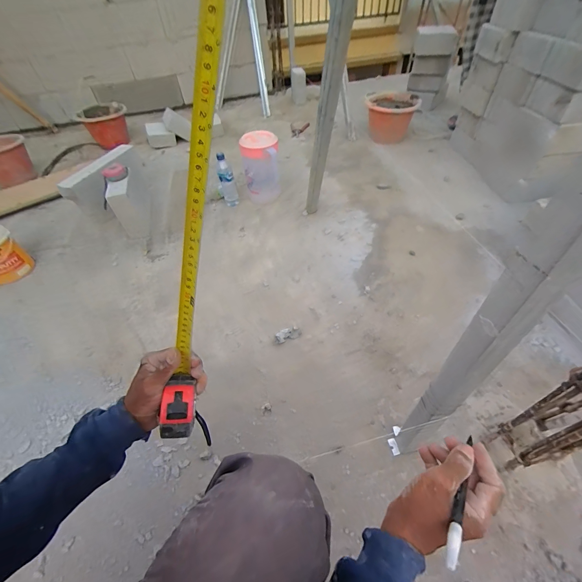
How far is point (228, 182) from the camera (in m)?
1.230
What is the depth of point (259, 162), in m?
1.197
